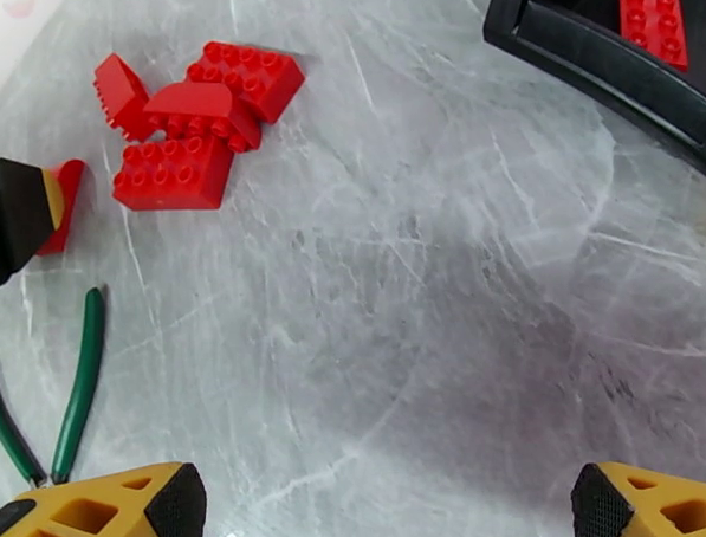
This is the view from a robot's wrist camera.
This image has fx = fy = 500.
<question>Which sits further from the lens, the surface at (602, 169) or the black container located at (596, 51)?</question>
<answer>the surface at (602, 169)</answer>
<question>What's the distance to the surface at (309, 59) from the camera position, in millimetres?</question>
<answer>254 mm</answer>
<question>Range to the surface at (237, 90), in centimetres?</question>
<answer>23.5 cm</answer>
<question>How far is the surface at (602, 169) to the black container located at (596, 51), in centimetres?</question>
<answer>5.0 cm</answer>
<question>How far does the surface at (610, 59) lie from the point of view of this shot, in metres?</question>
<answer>0.156 m</answer>
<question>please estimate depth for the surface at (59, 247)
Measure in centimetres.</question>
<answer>27.2 cm</answer>
